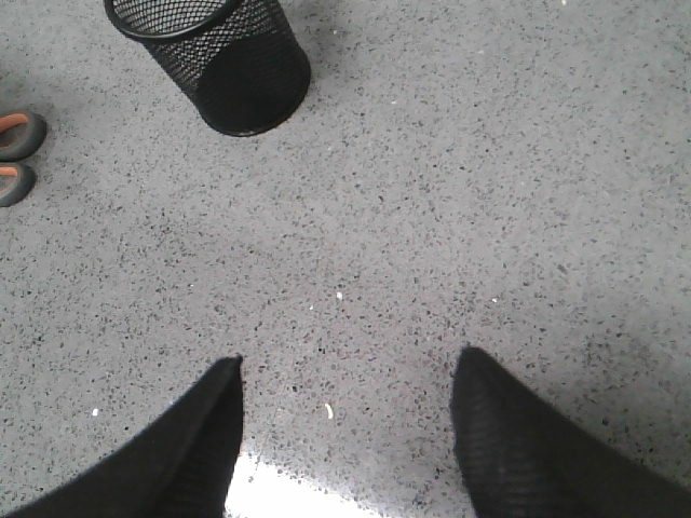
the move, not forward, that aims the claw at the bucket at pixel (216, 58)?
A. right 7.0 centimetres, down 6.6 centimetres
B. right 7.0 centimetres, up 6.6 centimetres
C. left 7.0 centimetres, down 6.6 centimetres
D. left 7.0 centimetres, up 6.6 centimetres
D
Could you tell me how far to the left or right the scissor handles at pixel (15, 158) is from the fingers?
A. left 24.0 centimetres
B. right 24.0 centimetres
A
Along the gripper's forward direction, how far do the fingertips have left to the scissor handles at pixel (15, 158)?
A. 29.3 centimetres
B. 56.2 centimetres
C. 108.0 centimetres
A
